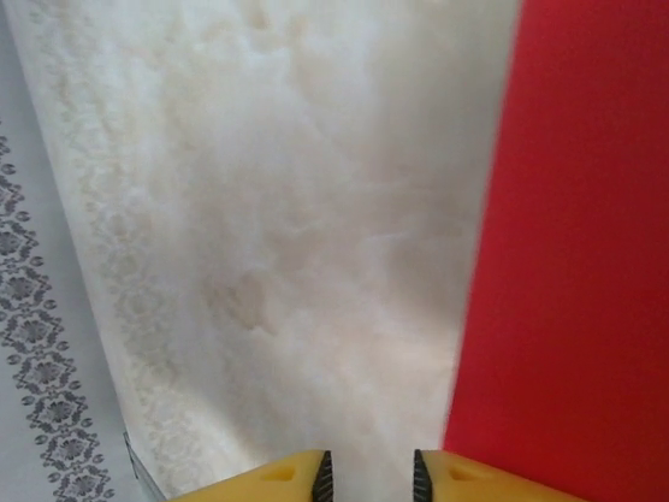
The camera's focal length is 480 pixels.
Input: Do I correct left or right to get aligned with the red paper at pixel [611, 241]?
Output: right
